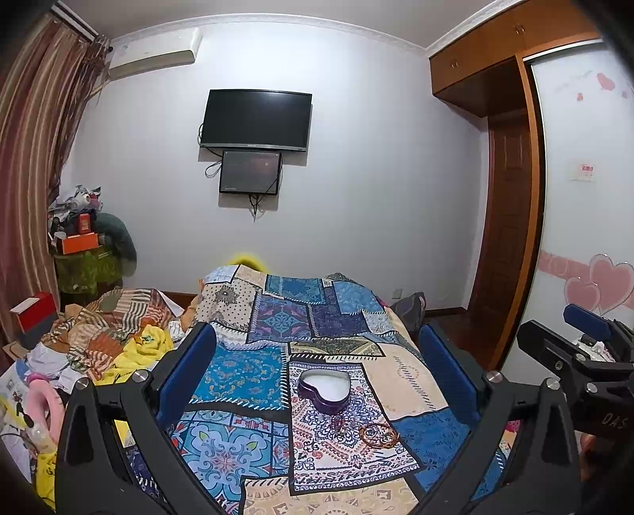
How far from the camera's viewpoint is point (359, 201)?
1.73 m

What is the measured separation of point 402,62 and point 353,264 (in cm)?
182.9

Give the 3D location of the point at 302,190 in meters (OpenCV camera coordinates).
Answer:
(-0.105, -0.447, 1.636)

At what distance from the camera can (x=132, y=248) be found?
1402 mm

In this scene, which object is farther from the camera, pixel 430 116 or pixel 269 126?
pixel 430 116

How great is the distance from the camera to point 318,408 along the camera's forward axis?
360 millimetres

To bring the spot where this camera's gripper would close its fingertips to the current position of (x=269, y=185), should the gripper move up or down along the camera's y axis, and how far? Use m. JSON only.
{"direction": "up", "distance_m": 0.491}

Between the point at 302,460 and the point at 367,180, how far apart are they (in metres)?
1.72

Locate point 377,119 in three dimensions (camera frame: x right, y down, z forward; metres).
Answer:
(0.454, -1.032, 1.612)

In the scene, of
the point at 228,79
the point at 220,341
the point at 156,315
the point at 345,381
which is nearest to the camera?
the point at 345,381

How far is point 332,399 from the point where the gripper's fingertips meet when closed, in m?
0.32

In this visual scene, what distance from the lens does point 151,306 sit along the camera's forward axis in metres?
0.95

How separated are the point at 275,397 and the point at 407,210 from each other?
173.7cm

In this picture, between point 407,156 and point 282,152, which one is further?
point 407,156

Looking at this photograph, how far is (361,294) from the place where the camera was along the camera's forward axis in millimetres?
1024

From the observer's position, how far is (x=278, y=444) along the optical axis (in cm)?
28.1

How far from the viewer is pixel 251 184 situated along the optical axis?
1.50 m

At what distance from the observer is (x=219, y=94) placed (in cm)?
130.1

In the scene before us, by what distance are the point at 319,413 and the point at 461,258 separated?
2.17 metres

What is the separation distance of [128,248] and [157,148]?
75.7cm

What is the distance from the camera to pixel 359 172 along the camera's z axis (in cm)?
168.1

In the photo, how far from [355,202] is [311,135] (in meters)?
0.57

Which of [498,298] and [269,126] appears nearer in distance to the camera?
[269,126]

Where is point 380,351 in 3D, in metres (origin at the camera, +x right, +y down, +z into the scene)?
(0.165, 0.252, 0.586)

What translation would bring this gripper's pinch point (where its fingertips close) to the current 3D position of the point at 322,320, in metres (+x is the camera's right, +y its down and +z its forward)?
(0.018, 0.201, 0.726)

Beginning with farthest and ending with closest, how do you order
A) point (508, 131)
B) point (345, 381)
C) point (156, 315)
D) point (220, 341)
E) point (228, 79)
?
1. point (508, 131)
2. point (228, 79)
3. point (156, 315)
4. point (220, 341)
5. point (345, 381)

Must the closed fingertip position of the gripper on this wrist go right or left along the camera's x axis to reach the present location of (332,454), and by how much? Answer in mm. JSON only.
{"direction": "right", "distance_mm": 21}
